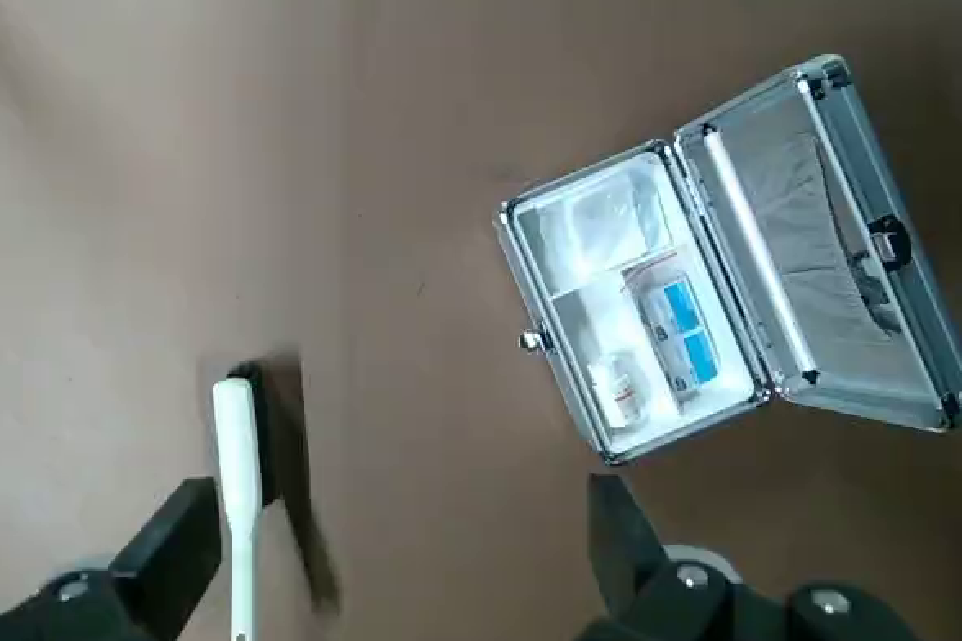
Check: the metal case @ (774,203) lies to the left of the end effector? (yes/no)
no
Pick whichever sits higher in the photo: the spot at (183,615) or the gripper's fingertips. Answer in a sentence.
In the photo, the gripper's fingertips appear higher than the spot at (183,615).
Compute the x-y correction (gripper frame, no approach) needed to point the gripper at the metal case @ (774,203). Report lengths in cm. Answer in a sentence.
To line the gripper up with the metal case @ (774,203) in its own frame, it should move 26.8 cm to the right and 5.9 cm up.
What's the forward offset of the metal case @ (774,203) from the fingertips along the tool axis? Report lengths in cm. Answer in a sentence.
Depth-wise, along the approach, the metal case @ (774,203) lies in front of the fingers by 35.1 cm.
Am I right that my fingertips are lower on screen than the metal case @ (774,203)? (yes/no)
Yes.
